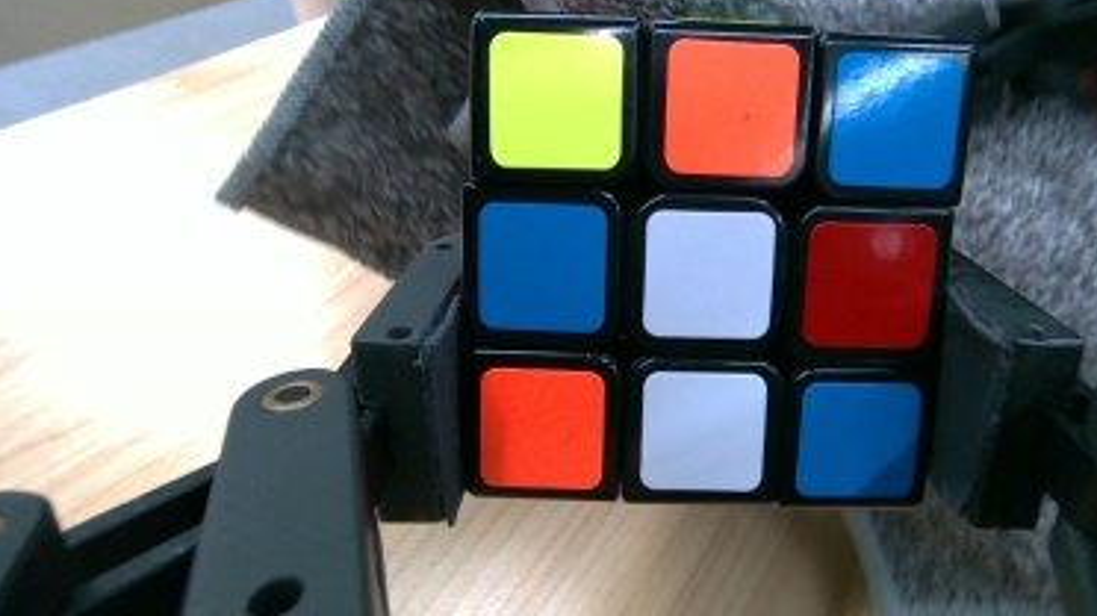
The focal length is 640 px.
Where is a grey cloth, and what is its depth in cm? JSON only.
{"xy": [352, 169], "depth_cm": 14.3}
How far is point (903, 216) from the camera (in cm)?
8.0
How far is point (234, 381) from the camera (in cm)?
22.6
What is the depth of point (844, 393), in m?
0.083
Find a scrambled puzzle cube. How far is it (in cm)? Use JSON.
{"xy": [715, 190], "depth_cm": 7.9}
